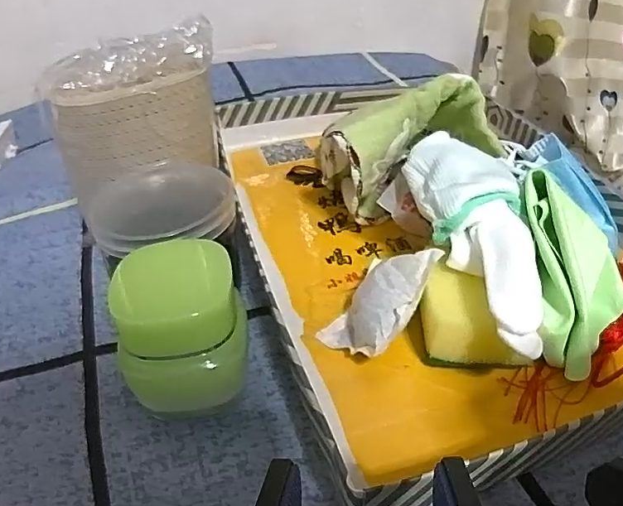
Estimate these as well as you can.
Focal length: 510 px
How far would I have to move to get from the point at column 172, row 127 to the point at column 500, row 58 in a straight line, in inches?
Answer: 25.7 in
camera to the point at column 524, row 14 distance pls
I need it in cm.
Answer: 65.3 cm
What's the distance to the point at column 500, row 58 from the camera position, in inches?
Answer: 28.9 in
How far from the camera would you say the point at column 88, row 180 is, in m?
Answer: 0.264 m
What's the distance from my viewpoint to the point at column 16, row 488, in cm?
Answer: 17.0 cm
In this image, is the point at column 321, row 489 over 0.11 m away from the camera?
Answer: Yes
